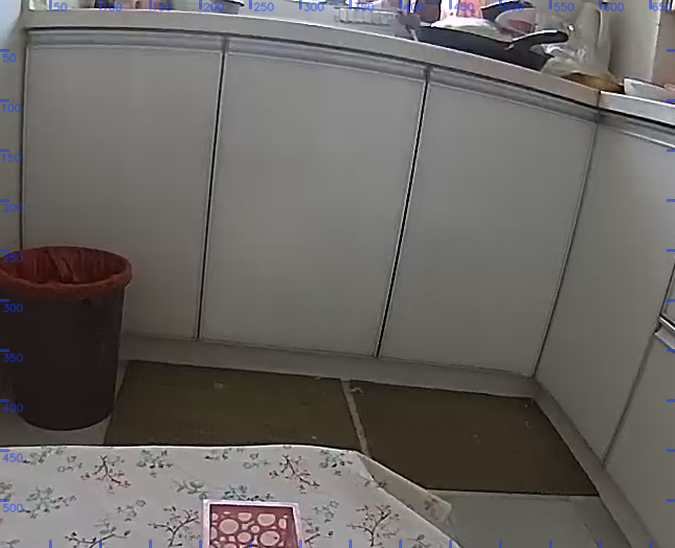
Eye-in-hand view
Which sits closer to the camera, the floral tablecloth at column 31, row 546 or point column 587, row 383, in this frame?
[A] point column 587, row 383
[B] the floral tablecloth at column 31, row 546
[B]
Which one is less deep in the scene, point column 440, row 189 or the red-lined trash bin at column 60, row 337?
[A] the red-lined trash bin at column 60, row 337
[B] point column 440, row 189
[A]
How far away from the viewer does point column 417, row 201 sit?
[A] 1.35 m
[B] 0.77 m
[A]
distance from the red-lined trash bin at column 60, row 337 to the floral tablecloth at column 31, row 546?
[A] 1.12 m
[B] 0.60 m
[B]
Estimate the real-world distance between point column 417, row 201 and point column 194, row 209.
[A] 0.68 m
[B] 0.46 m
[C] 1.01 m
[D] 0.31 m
[B]
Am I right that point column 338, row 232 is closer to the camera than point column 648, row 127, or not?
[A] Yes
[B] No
[B]
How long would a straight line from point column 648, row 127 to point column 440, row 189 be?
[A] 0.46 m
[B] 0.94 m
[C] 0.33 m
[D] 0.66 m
[A]
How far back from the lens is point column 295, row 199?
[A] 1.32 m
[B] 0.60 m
[A]
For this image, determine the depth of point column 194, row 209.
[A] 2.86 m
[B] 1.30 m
[B]
